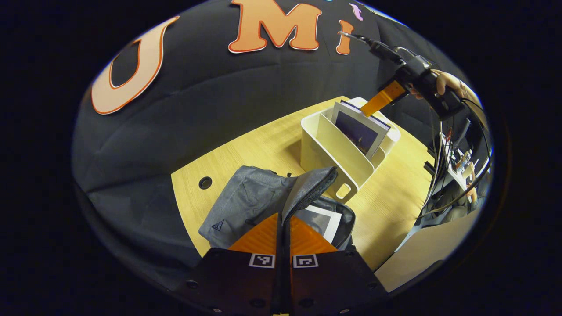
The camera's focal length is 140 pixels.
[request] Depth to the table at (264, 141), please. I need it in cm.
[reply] 56.7 cm.
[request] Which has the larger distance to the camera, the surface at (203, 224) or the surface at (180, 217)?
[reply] The surface at (180, 217).
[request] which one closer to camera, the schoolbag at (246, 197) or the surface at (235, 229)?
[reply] The surface at (235, 229).
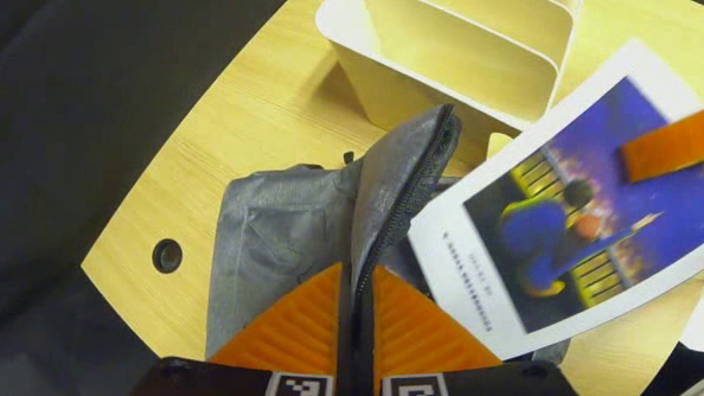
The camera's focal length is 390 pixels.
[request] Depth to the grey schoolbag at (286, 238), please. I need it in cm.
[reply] 42.0 cm.
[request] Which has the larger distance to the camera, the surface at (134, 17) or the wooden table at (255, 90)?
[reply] The wooden table at (255, 90).
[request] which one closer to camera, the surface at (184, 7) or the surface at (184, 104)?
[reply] The surface at (184, 7).
